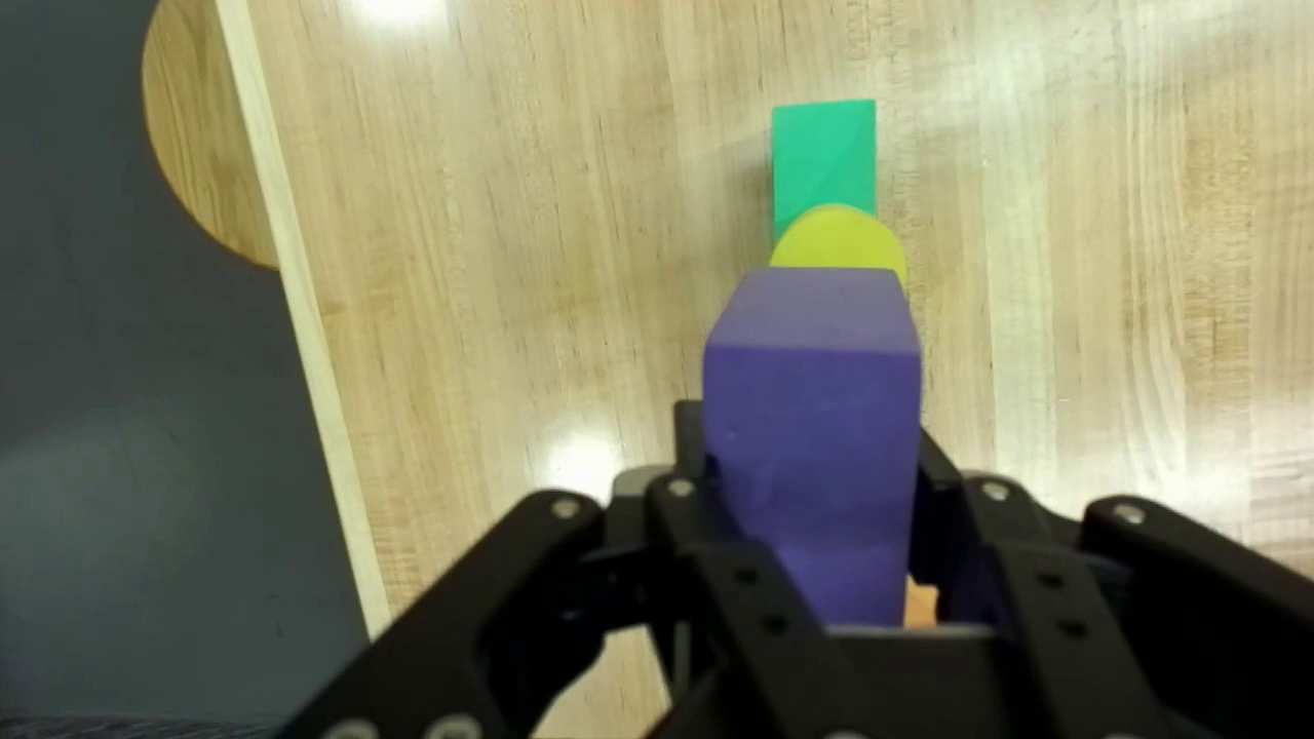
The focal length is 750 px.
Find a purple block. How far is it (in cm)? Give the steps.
Pixel: (814, 355)
Edge pixels: (707, 443), (918, 448)
Size in pixels = √((918 - 707)² + (448 - 443)²) = 211 px
True size ≈ 3.7 cm
Distance from the camera = focal length × true size / size in pixels = 750 × 3.7 / 211 = 13.2 cm
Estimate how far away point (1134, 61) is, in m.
0.314
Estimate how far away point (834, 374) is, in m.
0.131
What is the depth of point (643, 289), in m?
0.380
